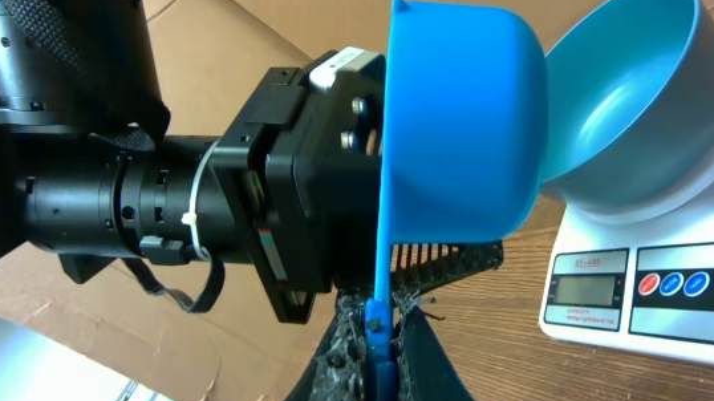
the scale at x=668, y=263 distance from fingertips ... 23.6 centimetres
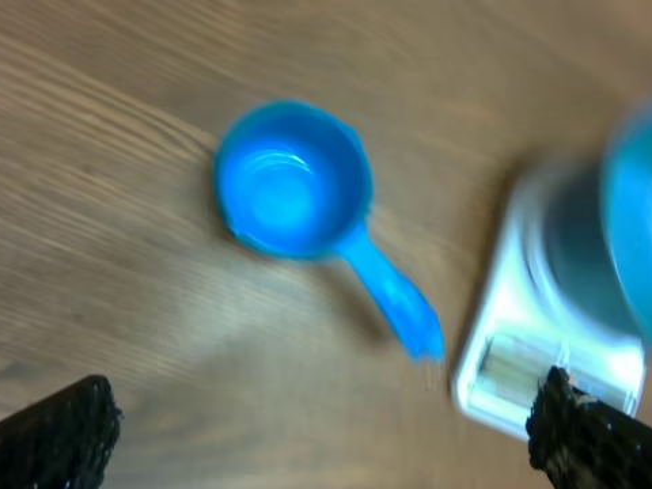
the scale at x=553, y=319 distance from fingertips ... 27.6 centimetres
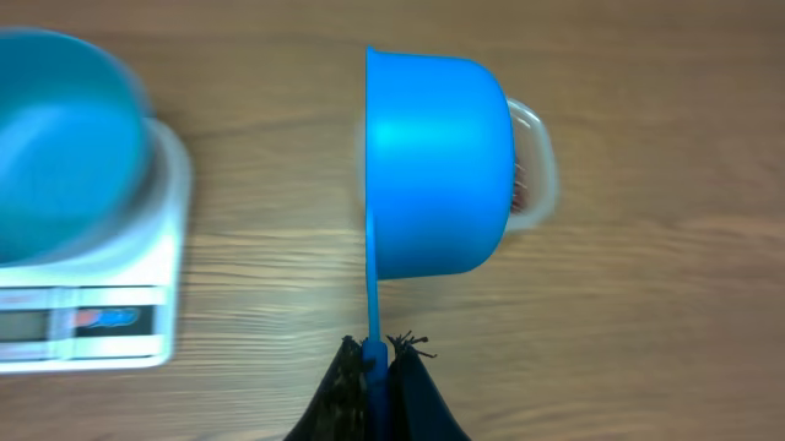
the scale at x=88, y=300 distance from fingertips ... 32.1 centimetres
